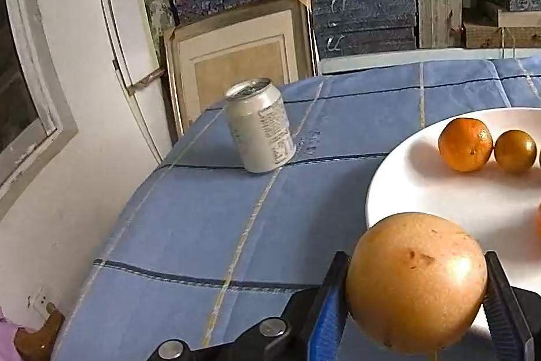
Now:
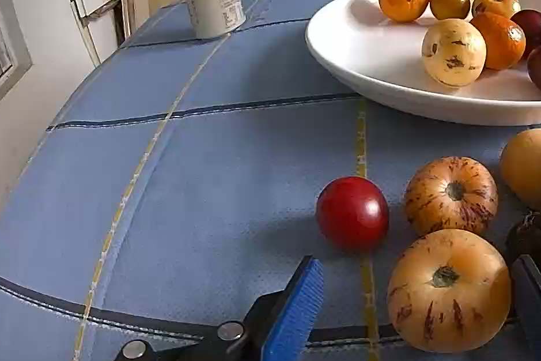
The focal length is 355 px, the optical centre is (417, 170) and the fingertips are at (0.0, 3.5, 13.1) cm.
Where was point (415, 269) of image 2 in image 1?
out of view
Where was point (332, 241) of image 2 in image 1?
out of view
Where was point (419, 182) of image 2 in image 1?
out of view
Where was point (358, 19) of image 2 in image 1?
[418, 170]
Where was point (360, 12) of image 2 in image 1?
[421, 161]
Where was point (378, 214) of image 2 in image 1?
out of view
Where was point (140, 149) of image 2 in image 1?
[202, 322]
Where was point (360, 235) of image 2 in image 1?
out of view
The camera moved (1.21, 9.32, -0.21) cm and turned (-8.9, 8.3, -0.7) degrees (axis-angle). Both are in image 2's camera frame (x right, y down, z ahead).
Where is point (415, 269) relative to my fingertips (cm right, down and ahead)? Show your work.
In image 1: out of view, so can't triangulate
Estimated depth ≈ 12.1 cm
Right of the camera = (x − centre x) × depth / focal length = (415 − 417) × 12.1 / 355 = -0.1 cm
Down from the camera = (y − centre y) × depth / focal length = (269 − 170) × 12.1 / 355 = 3.4 cm
Offset = (right, down, depth) − fingertips = (-0.1, 3.4, 12.1) − (0.0, 3.5, 13.1) = (-0.1, -0.1, -1.0) cm
Would closing now pinch that exact spot? yes
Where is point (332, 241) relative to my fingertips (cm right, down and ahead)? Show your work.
In image 1: out of view, so can't triangulate
Estimated depth ≈ 14.5 cm
Right of the camera ≈ -3.6 cm
Down from the camera ≈ 3.0 cm
Offset = (right, down, depth) − fingertips = (-3.6, 3.0, 14.5) − (0.0, 3.5, 13.1) = (-3.6, -0.5, 1.4) cm
Would closing now pinch that exact spot? no
